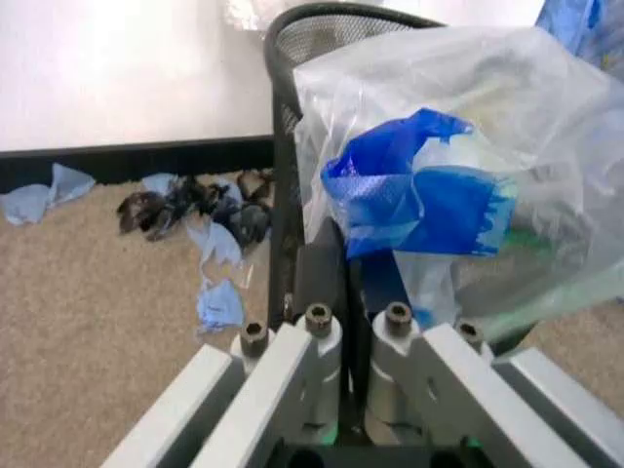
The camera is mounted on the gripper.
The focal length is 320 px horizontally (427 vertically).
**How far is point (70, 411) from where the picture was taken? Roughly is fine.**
12 inches

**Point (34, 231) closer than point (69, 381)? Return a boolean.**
False

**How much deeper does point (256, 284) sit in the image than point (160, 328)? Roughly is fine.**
2 inches

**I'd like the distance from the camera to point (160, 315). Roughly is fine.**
15 inches

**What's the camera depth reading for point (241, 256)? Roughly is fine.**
17 inches

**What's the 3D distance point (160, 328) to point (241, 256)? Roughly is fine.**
5 inches

